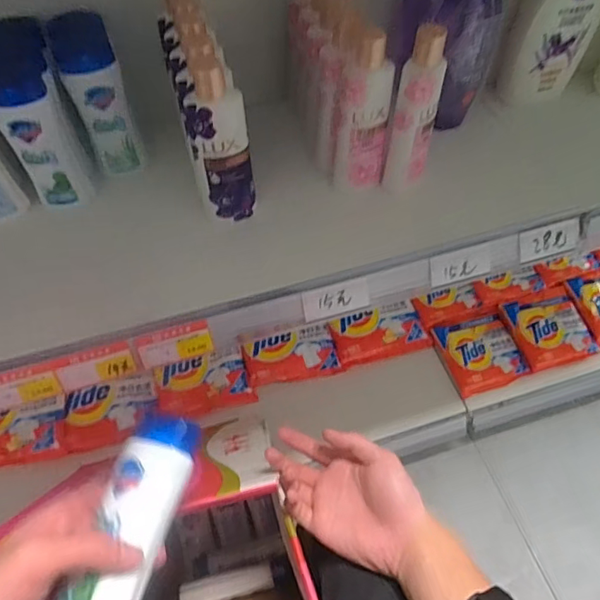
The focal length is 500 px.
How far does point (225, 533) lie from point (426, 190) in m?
0.687

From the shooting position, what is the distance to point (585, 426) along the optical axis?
106.7 cm

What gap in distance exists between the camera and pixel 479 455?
107.0 centimetres

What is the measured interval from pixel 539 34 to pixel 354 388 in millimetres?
681

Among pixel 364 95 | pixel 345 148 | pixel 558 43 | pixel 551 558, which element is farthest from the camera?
pixel 551 558

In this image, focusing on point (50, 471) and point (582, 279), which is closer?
point (50, 471)

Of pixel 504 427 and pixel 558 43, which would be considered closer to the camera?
pixel 558 43

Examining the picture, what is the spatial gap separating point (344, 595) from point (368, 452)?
0.393 ft

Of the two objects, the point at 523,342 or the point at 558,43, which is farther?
the point at 523,342

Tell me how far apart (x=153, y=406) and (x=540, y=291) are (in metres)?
0.878

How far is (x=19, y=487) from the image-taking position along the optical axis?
0.880 meters

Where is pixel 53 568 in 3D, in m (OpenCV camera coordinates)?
(-0.138, 0.150, 0.281)

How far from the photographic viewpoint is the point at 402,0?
610 mm

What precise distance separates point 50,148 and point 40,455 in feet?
2.052

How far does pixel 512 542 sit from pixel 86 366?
2.995 ft

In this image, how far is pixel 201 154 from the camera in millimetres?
479

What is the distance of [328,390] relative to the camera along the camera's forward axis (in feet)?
3.341

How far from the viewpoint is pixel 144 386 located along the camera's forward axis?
979 millimetres

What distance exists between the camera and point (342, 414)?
1.019m

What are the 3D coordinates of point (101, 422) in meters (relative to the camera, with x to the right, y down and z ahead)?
(-0.369, 0.228, 0.931)

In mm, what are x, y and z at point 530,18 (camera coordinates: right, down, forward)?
(286, -348, 613)

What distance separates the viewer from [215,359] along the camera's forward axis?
39.26 inches

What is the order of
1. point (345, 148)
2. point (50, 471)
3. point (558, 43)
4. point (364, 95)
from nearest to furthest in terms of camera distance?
point (364, 95) < point (345, 148) < point (558, 43) < point (50, 471)
